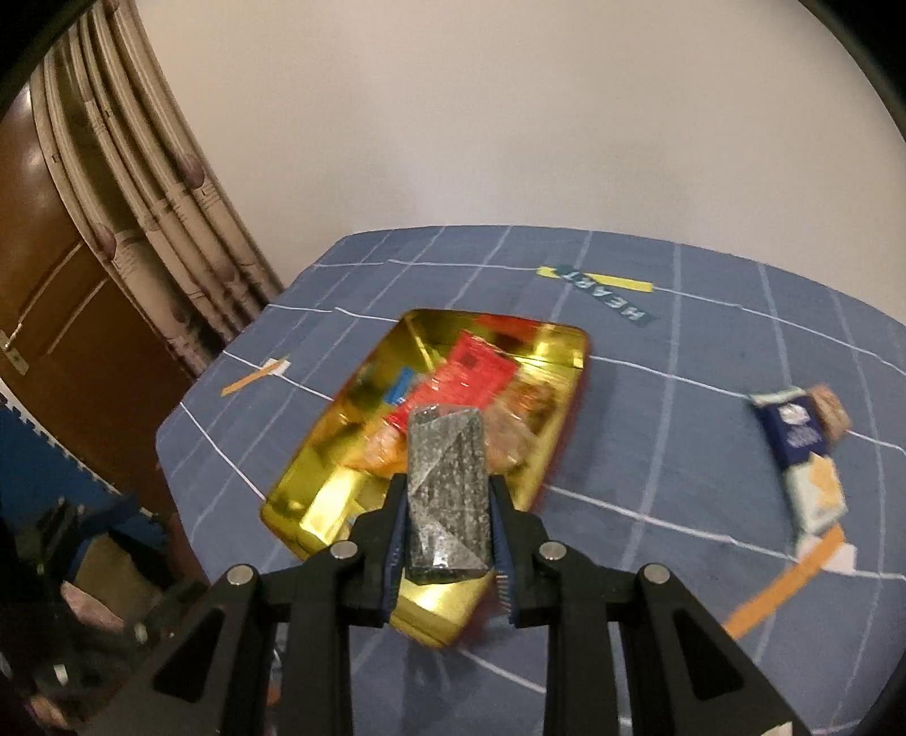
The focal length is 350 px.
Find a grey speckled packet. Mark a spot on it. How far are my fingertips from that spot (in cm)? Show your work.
Where the fingertips would meet: at (448, 487), depth ≈ 12.9 cm
Grey speckled packet: at (448, 545), depth ≈ 9.8 cm
Forward = object depth − fingertip depth = 9.8 − 12.9 = -3.1 cm
Right of the fingertips ≈ 0.0 cm
Down from the fingertips ≈ 1.0 cm
Straight-line distance = √(forward² + right² + down²) = √((-3.1)² + 0.0² + 1.0²) = 3.3 cm
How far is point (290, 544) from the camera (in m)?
0.208
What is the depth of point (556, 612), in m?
0.061
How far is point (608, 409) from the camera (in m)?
0.250
